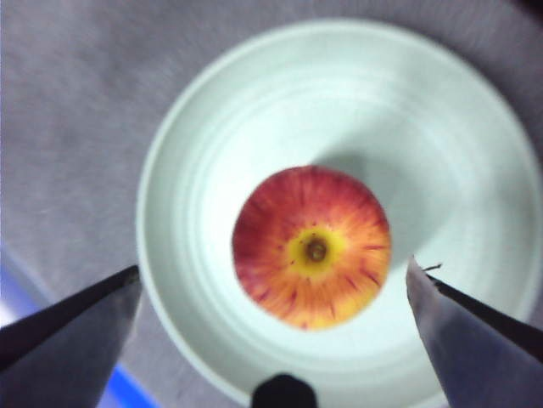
the apple at (x=311, y=246) or the green plate at (x=213, y=127) nearest fingertips: The apple.
